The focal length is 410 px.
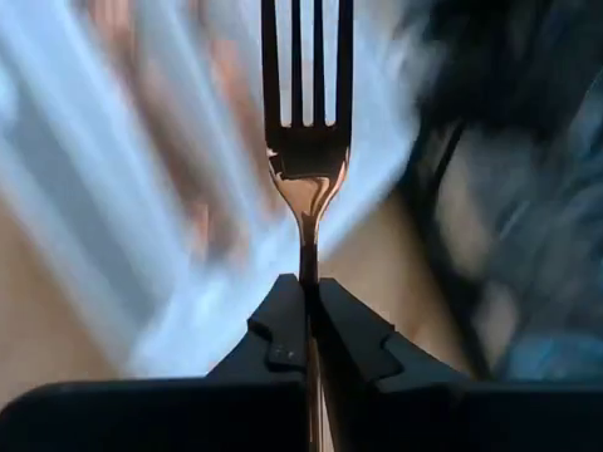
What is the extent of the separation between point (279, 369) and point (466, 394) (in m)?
0.03

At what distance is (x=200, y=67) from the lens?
22.4cm

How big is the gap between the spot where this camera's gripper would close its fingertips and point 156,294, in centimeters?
13.1

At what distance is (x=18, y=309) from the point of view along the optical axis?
0.17 metres

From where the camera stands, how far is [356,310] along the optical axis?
3.31 inches

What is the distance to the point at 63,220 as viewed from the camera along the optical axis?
0.601 feet

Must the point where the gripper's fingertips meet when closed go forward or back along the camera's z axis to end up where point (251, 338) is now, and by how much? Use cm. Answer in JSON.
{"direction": "back", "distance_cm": 4.0}

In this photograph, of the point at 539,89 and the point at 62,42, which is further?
the point at 539,89

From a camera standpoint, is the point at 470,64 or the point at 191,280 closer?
the point at 191,280

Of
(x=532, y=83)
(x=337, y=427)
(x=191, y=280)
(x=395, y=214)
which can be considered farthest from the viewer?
(x=395, y=214)

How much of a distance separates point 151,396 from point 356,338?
44mm

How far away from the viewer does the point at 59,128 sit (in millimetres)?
188

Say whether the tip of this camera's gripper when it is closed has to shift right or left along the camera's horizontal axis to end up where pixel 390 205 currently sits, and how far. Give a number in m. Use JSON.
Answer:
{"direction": "right", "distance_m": 0.084}

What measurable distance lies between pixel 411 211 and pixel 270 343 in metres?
0.39

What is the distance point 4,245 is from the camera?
0.548 feet

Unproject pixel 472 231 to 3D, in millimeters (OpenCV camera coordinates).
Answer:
(171, 6, 422)

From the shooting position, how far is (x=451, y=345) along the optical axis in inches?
17.88

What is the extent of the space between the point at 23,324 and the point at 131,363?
0.05 metres

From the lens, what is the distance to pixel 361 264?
356 millimetres

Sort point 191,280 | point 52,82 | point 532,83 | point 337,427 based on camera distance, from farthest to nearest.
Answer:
point 532,83, point 191,280, point 52,82, point 337,427

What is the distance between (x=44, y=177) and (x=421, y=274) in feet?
1.17

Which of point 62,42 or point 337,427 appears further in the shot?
point 62,42

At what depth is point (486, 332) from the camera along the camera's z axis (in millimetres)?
468

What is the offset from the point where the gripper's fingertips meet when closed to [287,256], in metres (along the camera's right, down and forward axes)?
(-0.011, -0.003, 0.120)

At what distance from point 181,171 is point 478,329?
38.6cm

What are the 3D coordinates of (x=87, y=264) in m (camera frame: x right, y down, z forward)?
(-0.103, 0.018, 0.188)

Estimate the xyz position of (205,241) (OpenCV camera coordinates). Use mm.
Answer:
(-57, 9, 239)
